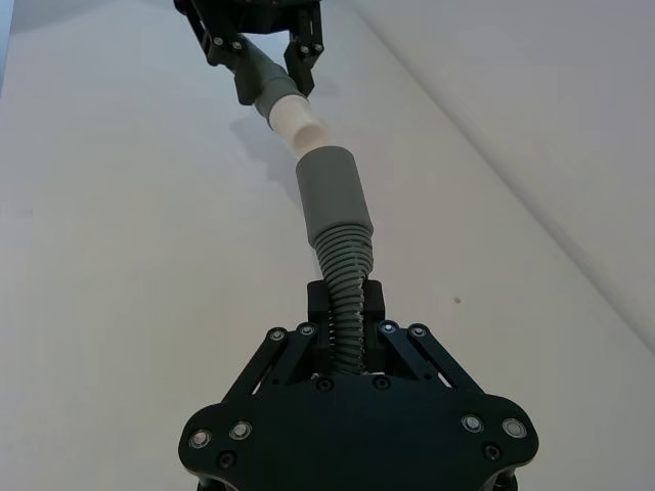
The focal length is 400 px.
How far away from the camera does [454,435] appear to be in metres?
0.100

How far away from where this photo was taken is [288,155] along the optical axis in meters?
0.382

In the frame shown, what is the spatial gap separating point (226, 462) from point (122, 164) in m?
0.300

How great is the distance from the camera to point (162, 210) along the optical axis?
312 millimetres

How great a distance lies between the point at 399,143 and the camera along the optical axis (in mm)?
453

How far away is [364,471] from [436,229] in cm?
29.7

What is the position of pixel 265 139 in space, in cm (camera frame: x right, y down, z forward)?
(-6.2, -10.2, 38.9)

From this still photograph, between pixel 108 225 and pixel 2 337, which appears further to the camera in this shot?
pixel 108 225

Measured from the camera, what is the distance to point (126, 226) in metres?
0.296

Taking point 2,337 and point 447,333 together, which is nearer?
point 2,337

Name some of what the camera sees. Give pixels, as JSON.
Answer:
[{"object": "cuff", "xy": [334, 194]}]

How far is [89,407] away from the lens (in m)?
0.213

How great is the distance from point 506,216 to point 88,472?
38.3cm

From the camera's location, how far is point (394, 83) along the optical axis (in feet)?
1.817

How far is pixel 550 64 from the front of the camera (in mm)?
409

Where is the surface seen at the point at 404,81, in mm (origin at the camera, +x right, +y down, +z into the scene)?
(105, -230, 562)

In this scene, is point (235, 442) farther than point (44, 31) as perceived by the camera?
No

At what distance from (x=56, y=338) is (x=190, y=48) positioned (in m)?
0.361
